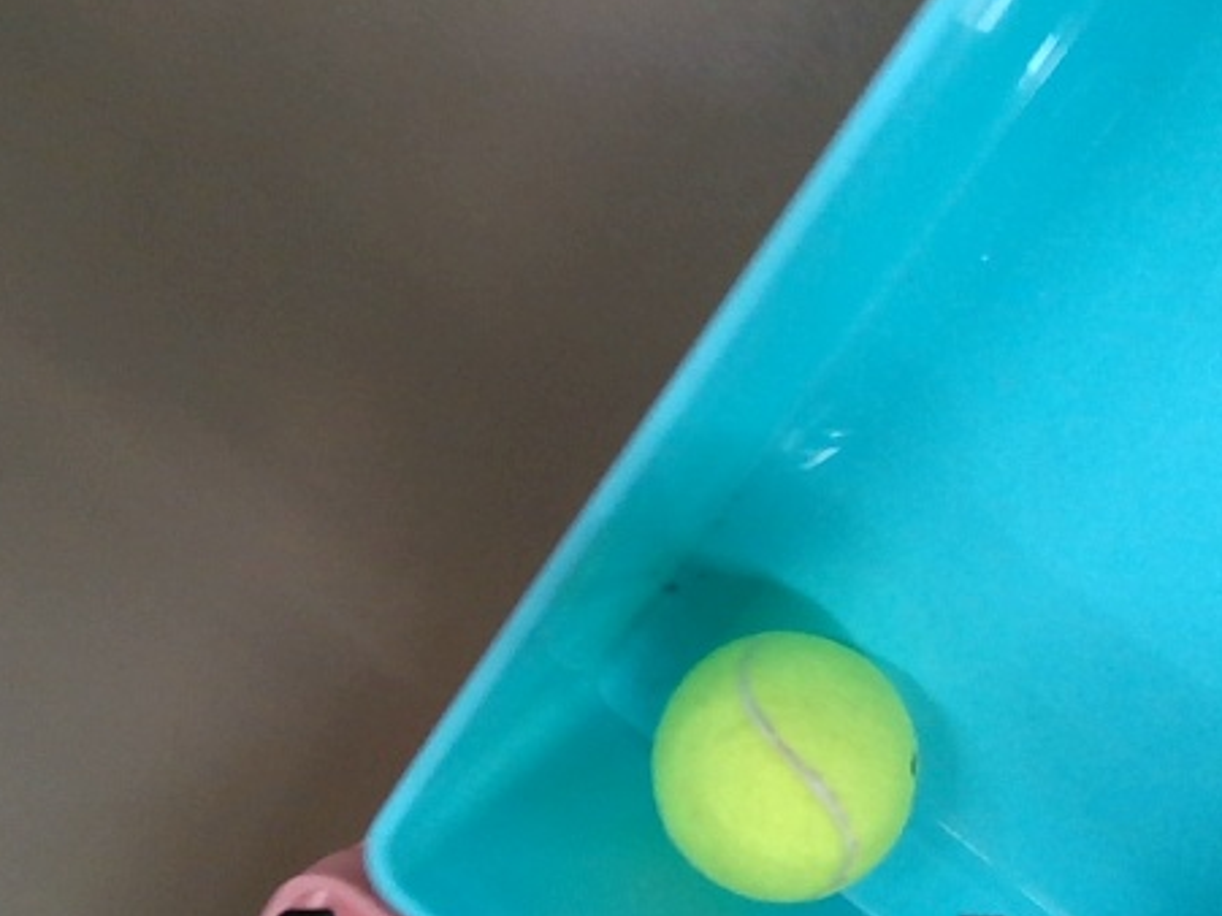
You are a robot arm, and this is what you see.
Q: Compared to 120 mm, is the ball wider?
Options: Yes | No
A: No
